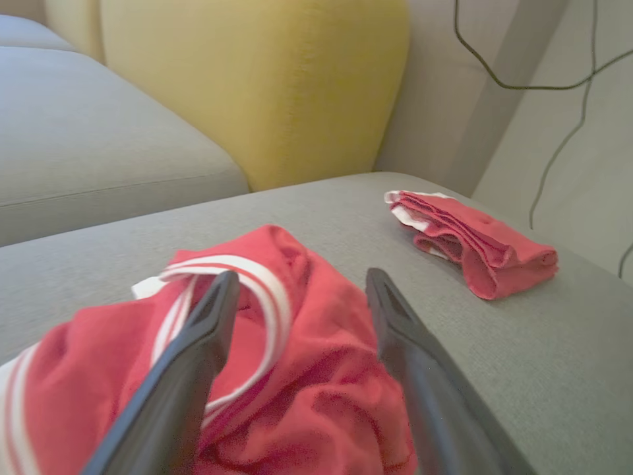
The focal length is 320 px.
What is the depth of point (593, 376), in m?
0.26
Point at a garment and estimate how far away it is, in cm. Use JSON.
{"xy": [506, 262], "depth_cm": 28.7}
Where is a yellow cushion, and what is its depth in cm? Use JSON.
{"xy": [274, 71], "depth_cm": 52.5}
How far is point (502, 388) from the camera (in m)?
0.23
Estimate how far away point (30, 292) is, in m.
0.22
